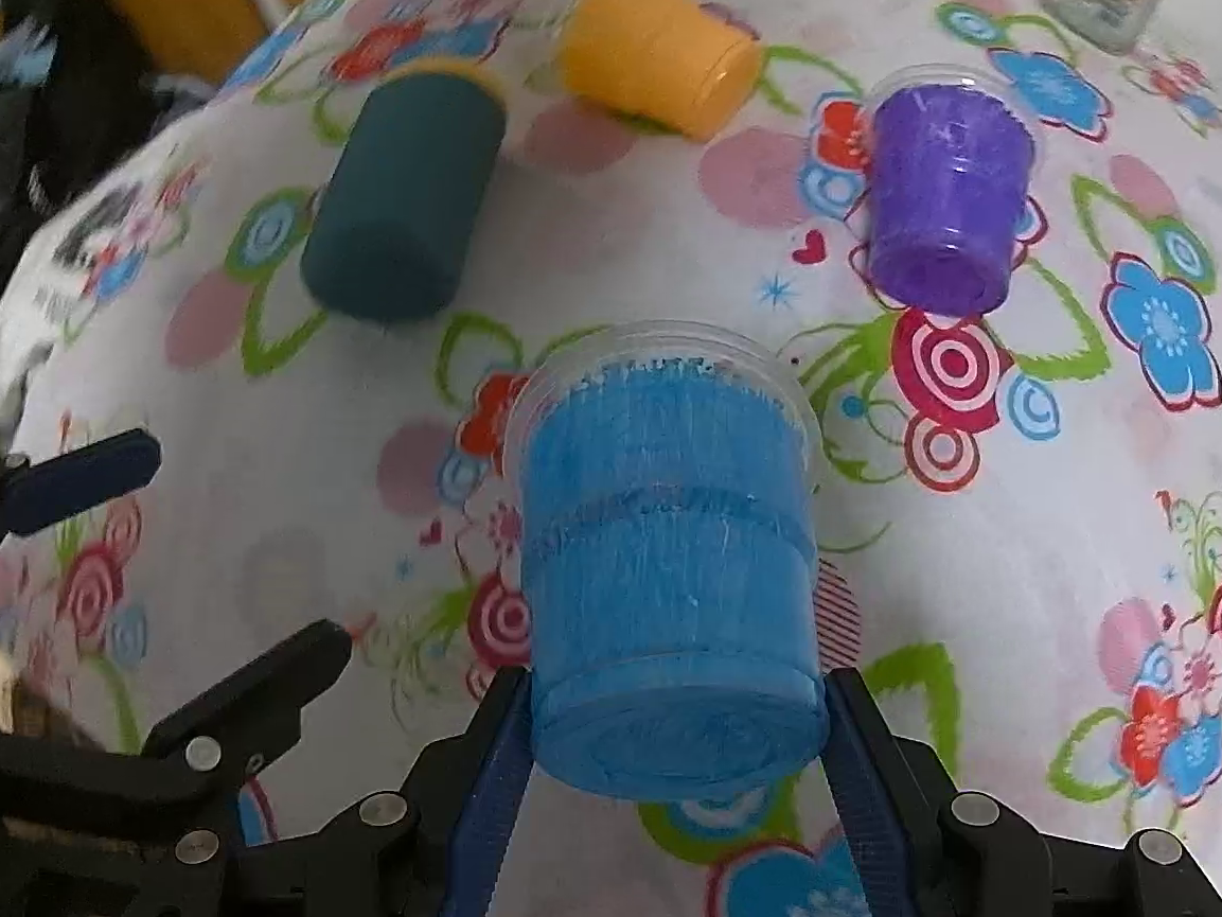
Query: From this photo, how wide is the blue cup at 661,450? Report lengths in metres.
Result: 0.055 m.
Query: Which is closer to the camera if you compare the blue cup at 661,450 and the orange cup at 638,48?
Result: The blue cup.
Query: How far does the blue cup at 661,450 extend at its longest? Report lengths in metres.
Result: 0.096 m.
